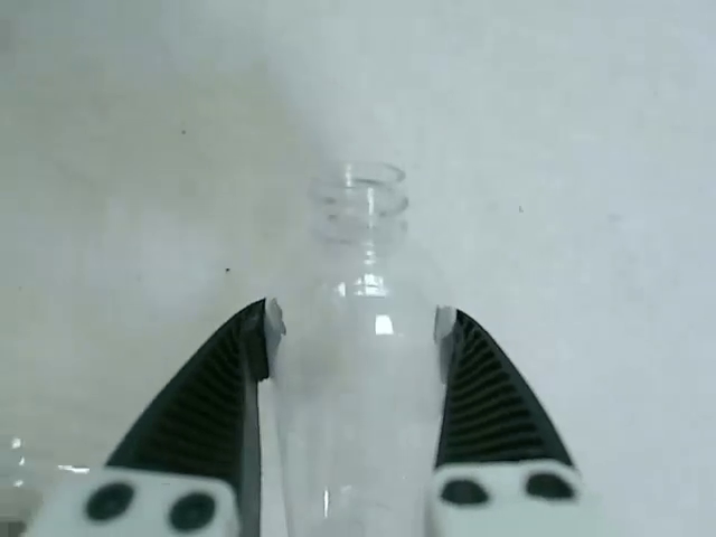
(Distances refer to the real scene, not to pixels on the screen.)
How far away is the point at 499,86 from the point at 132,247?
0.12 m

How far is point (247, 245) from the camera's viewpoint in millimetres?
152

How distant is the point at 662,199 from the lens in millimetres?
149

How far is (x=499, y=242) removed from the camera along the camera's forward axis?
6.03 inches

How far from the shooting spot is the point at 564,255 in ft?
0.51

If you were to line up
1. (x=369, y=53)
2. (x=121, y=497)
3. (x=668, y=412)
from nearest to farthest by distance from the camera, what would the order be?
(x=121, y=497) < (x=369, y=53) < (x=668, y=412)

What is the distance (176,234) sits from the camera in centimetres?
15.1

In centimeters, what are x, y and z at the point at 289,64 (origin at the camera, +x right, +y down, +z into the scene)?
(-2.0, -5.3, 13.1)

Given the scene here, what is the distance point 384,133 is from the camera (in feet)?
0.46

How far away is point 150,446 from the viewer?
0.277 feet

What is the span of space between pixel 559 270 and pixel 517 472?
0.307 feet

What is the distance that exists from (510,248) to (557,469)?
0.09m

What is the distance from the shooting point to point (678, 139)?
14.2cm

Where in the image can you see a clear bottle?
(356, 382)

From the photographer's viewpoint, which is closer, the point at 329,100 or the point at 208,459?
the point at 208,459

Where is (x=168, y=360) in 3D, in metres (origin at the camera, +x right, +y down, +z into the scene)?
(-0.067, 0.031, 0.170)

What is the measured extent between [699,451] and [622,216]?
10.6cm

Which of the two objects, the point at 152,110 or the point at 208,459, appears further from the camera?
the point at 152,110
